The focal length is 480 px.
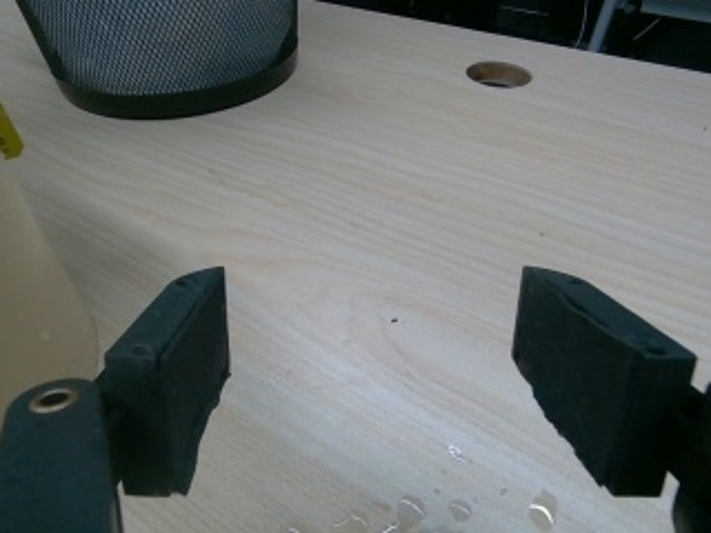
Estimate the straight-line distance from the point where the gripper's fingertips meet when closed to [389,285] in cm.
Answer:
10.5

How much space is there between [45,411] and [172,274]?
164mm

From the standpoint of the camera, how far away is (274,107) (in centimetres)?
33.4

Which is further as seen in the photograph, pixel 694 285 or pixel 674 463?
pixel 694 285

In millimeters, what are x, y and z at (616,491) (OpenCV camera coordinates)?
(39, 34, 75)

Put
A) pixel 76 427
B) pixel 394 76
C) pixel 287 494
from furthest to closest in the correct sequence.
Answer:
pixel 394 76 → pixel 287 494 → pixel 76 427

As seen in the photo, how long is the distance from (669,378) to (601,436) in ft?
0.046

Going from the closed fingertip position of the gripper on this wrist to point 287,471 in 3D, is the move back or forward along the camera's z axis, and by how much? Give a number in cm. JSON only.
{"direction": "forward", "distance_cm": 4.4}

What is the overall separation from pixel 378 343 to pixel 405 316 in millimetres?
18

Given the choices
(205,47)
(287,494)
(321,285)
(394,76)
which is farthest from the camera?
(394,76)

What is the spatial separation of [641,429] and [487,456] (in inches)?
3.93

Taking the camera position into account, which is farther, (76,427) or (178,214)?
(178,214)

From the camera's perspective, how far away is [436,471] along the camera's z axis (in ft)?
0.519

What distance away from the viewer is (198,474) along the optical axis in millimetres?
154

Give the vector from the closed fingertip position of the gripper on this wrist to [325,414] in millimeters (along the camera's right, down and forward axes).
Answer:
(-14, 44, 58)

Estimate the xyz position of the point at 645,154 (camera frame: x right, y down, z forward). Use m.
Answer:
(0.174, -0.068, 0.299)

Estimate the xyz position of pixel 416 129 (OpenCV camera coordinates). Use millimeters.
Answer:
(39, -89, 315)

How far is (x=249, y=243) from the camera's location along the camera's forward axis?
23.4cm

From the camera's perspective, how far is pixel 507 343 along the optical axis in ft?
0.644

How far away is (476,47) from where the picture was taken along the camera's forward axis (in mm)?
417

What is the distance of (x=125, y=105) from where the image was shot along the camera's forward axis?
31.4cm

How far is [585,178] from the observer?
0.916ft

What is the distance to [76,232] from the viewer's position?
0.779 ft

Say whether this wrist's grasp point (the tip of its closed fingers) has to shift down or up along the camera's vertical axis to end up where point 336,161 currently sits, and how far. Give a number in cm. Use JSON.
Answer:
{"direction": "up", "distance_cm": 7.1}

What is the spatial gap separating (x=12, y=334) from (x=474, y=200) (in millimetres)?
215

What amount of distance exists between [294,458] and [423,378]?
0.183 feet
